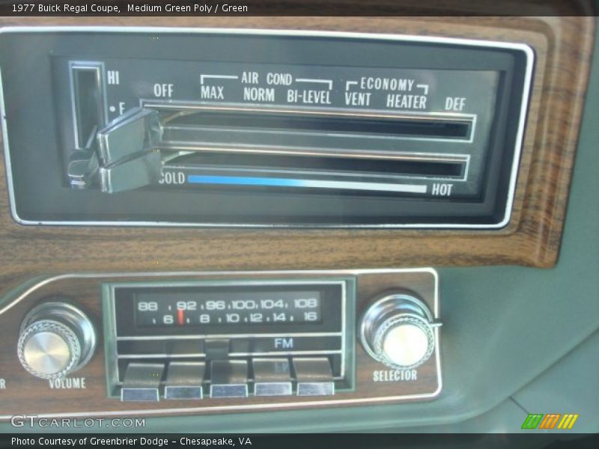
The camera's distance to the radio preset button located at 142,382 comes out to 42 cm.
The distance from the camera to the chrome knob located at 398,331 is 41 cm.
Judging by eye, the spot at pixel 326,205 is 40 cm from the camera.
